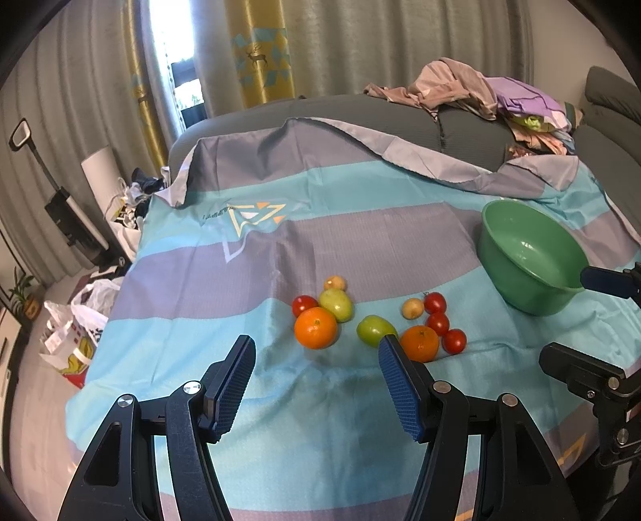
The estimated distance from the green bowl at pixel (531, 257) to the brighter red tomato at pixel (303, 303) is 39.4 cm.
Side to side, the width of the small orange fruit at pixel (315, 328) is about 4.5 cm.
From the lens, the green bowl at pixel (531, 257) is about 31.3 cm away.
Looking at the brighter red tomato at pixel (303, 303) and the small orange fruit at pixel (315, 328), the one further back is the brighter red tomato.
